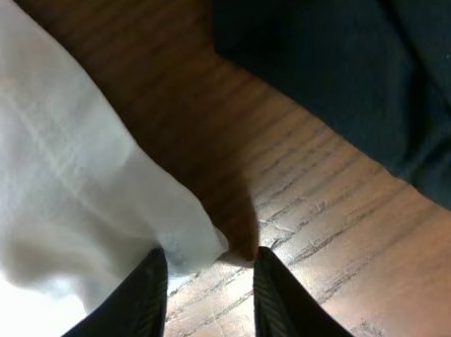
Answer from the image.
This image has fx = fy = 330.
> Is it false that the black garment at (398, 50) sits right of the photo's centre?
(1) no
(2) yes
(1) no
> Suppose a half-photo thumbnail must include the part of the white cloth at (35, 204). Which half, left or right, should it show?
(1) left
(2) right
(1) left
